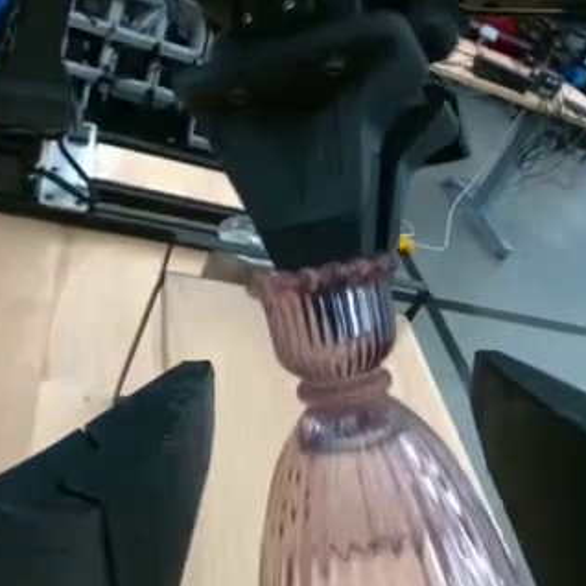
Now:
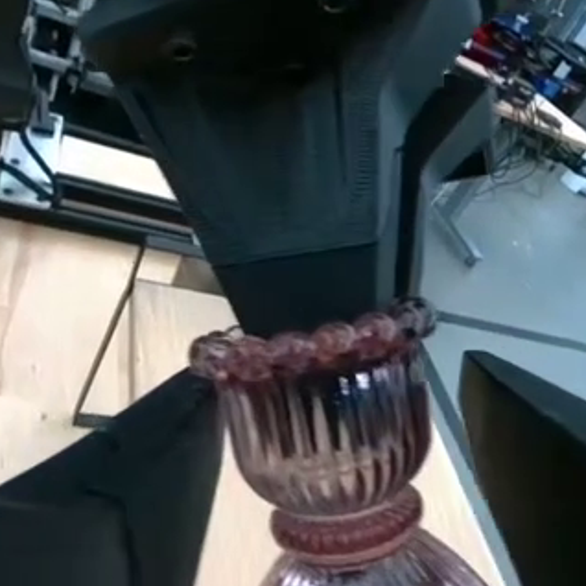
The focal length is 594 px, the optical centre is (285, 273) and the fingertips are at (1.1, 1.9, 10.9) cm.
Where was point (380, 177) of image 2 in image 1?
[362, 171]
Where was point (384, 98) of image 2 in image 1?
[364, 123]
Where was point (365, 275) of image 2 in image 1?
[354, 234]
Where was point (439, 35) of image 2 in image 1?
[399, 86]
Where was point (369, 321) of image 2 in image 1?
[354, 261]
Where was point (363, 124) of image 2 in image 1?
[352, 138]
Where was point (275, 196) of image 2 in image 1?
[296, 185]
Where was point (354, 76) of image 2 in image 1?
[346, 110]
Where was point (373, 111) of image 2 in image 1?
[357, 130]
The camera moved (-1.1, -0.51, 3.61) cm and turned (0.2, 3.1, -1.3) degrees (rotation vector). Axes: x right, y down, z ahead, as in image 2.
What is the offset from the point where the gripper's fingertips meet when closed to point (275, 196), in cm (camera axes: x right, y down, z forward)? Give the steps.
In image 1: (296, 185)
Lens distortion: small
Corrected for the turn = (296, 185) rotated by (-0.2, -3.1, 1.3) degrees = (266, 187)
Parallax in x = 266 − 275 = -9 px, too small to triangulate
Depth ≈ 9.7 cm
Right of the camera = (x − centre x) × depth ÷ focal length = (275 − 285) × 9.7 ÷ 594 = -0.2 cm
Down from the camera = (y − centre y) × depth ÷ focal length = (196 − 273) × 9.7 ÷ 594 = -1.3 cm
From the fingertips = (right, down, depth) − fingertips = (-0.2, -1.3, 9.7) − (1.1, 1.9, 10.9) = (-1.3, -3.2, -1.2) cm
If I closed now, would that point be between the fingertips? no
